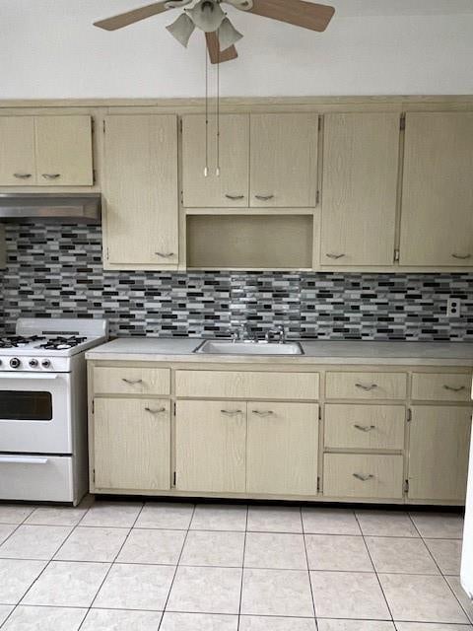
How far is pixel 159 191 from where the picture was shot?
2.87m

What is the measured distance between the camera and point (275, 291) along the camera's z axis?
3.16 m

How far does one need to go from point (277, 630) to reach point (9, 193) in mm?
2588

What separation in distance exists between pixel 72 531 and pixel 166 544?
496mm

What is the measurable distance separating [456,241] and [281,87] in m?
1.30

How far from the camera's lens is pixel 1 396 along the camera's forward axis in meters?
2.68

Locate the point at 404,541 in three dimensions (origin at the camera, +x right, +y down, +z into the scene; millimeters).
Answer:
(812, 1093, 2434)

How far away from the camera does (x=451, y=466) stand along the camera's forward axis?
2.61 m

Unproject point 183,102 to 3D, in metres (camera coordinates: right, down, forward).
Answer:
(-0.30, -1.20, 2.84)

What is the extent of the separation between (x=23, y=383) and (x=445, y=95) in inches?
109

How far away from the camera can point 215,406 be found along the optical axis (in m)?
2.66

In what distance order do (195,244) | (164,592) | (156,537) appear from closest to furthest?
(164,592) → (156,537) → (195,244)

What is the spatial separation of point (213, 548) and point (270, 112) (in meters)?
2.27

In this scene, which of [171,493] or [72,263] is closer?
[171,493]

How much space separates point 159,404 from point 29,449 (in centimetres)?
73

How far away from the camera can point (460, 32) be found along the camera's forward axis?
2787mm

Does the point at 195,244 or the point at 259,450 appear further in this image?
the point at 195,244

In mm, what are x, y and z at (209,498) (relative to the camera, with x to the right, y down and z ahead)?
(-151, 1016, 2797)

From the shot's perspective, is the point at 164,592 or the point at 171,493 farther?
the point at 171,493

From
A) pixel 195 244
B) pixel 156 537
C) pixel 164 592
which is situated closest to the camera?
pixel 164 592

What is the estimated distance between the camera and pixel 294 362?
8.55ft

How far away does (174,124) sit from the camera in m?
2.82

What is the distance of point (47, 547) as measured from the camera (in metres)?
2.35
